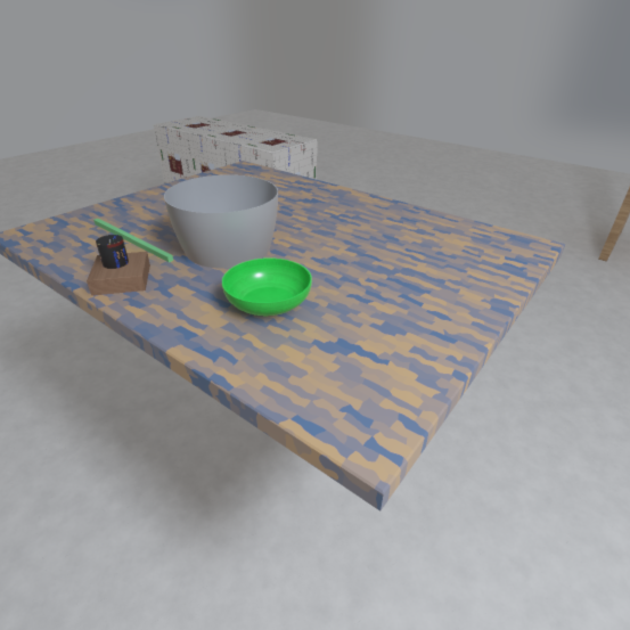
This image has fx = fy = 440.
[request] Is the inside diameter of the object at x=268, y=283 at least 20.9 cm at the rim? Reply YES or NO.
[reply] NO
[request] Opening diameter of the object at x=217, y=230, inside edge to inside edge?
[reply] roughly 17.8 cm
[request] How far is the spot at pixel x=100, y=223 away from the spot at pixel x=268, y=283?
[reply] roughly 39.5 cm
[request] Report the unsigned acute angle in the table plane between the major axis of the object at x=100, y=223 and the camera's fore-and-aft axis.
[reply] roughly 51°
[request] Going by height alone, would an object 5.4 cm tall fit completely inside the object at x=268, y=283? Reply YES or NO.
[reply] NO
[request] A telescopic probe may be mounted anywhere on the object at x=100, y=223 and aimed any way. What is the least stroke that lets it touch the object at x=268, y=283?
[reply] roughly 15.2 cm
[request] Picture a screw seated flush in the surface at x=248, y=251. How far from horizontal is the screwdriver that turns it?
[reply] roughly 14°
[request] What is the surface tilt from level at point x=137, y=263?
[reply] roughly 1°
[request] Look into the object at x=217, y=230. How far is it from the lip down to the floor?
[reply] roughly 9.1 cm
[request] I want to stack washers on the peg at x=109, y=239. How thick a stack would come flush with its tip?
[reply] roughly 3.8 cm
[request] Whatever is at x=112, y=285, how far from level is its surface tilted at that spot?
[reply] roughly 90°
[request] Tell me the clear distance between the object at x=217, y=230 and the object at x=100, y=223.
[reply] roughly 2.0 cm
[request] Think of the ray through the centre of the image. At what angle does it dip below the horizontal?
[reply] roughly 35°
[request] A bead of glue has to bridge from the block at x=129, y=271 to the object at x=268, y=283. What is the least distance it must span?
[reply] roughly 12.6 cm
